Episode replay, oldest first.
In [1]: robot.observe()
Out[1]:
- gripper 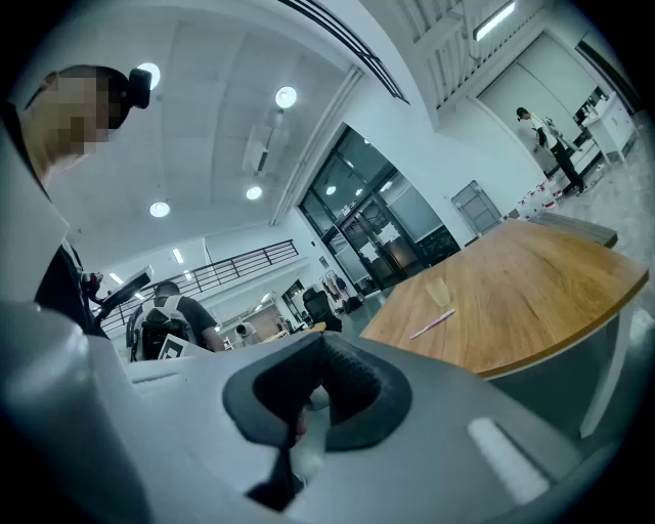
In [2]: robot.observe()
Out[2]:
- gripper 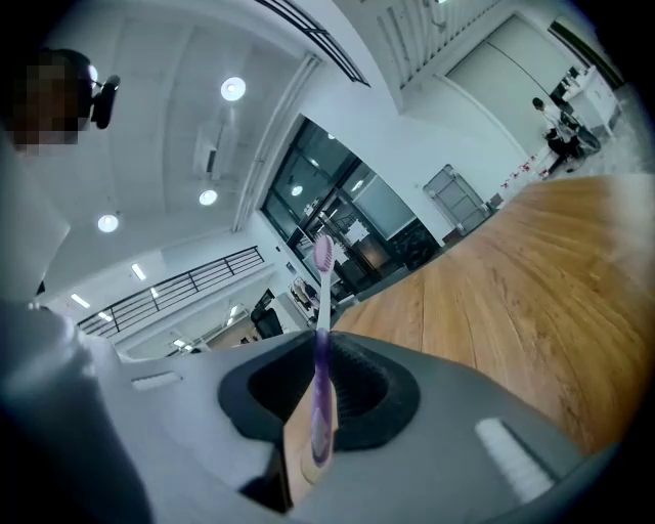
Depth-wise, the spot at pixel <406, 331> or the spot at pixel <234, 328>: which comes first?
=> The spot at pixel <406, 331>.
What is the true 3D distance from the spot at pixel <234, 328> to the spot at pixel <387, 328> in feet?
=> Around 24.3 feet.
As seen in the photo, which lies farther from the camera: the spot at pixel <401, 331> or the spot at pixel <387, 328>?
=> The spot at pixel <387, 328>.
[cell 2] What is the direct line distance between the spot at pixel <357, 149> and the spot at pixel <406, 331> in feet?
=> Around 10.2 feet.
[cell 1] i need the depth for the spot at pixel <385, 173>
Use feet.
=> Around 10.3 feet.
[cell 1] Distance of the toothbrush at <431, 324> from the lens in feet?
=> Around 1.4 feet.
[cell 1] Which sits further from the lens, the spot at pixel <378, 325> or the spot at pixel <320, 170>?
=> The spot at pixel <320, 170>.
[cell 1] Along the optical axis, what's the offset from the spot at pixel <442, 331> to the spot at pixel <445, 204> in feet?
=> Around 6.6 feet.
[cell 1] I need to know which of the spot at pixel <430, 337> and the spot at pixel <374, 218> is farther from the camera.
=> The spot at pixel <374, 218>.
